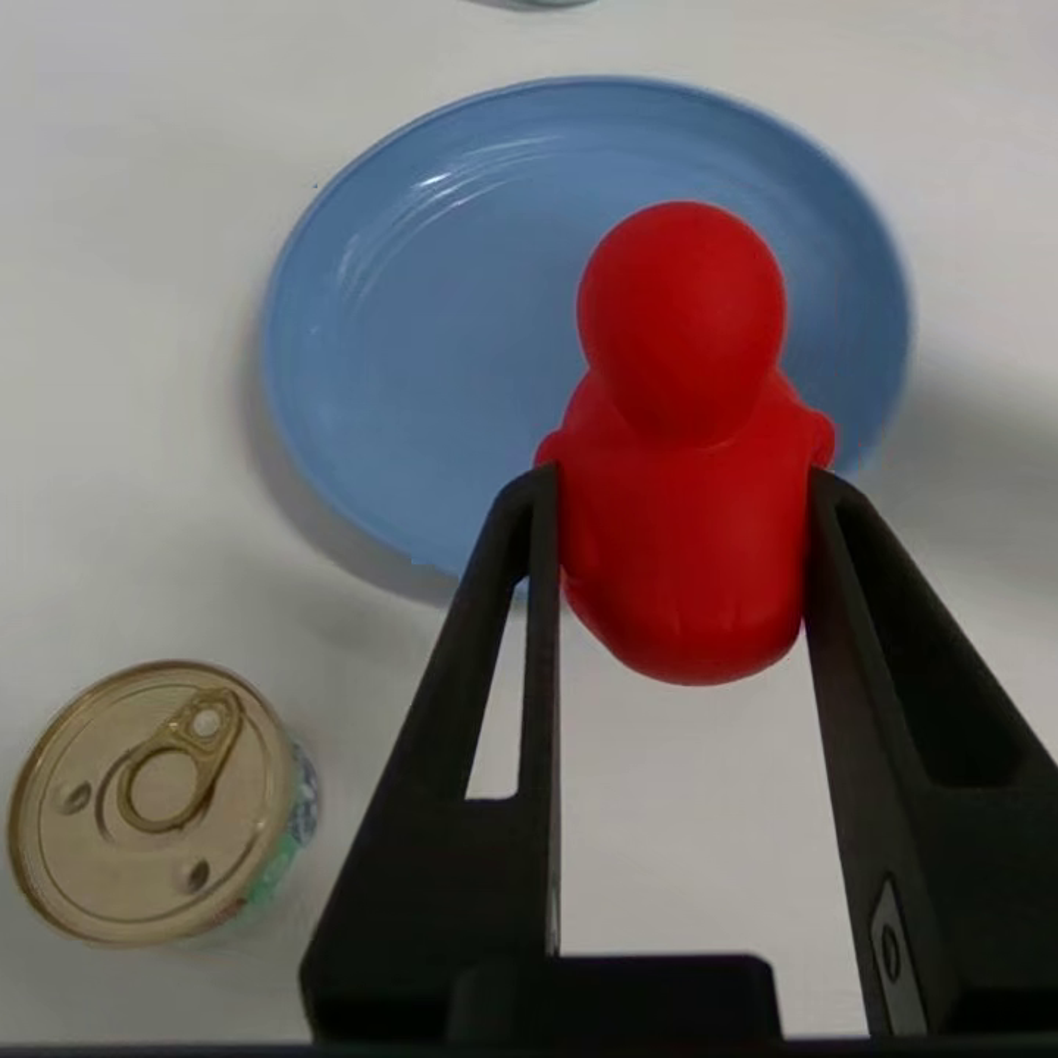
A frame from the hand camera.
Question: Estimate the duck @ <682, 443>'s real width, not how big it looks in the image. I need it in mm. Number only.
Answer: 33

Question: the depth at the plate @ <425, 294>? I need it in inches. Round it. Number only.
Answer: 13

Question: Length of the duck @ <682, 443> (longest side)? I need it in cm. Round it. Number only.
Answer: 5

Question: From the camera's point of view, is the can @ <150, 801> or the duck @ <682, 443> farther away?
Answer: can

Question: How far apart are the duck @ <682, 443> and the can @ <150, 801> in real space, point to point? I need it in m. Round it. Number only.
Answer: 0.18

